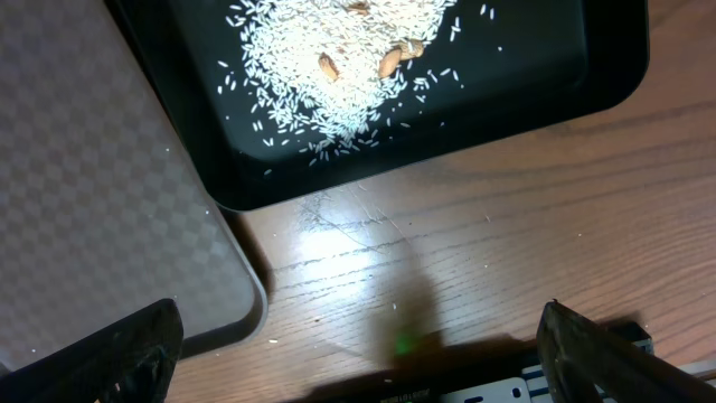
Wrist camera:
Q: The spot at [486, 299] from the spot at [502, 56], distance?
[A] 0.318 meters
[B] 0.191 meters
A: [B] 0.191 meters
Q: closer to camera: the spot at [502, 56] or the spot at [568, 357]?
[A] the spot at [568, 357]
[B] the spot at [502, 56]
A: [A] the spot at [568, 357]
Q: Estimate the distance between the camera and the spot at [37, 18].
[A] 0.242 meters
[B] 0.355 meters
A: [A] 0.242 meters
